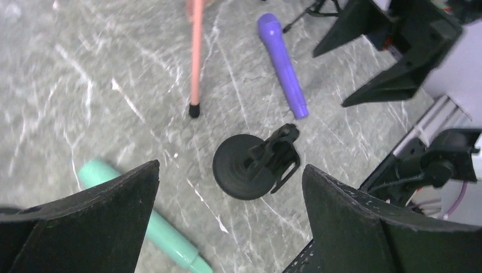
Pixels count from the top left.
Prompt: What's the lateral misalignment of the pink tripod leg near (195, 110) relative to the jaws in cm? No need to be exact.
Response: left 7 centimeters

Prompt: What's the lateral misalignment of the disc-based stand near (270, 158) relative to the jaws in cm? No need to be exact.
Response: right 4 centimeters

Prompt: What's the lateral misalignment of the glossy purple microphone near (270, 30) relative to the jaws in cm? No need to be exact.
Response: right 6 centimeters

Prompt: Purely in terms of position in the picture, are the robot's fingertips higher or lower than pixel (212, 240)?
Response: higher

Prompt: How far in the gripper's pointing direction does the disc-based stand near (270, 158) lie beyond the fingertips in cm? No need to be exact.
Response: about 7 centimeters

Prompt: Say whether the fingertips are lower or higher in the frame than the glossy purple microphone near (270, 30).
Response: lower

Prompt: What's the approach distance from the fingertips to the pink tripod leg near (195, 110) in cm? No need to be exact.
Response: about 22 centimeters

